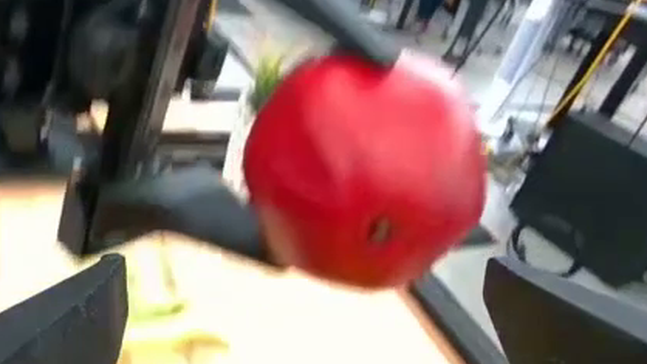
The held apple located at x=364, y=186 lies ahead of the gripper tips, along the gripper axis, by 36 millimeters.
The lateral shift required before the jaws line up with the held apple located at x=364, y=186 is 17 millimeters right.
